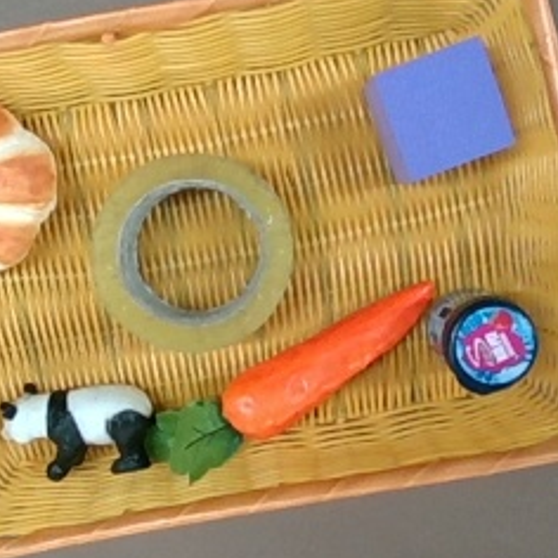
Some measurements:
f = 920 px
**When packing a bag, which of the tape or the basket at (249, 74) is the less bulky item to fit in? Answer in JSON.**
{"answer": "the tape"}

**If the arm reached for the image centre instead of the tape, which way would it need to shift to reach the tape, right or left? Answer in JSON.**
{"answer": "left"}

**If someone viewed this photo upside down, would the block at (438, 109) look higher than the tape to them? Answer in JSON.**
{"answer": "no"}

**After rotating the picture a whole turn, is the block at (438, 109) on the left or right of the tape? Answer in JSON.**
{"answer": "right"}

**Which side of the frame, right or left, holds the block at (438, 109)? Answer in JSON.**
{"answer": "right"}

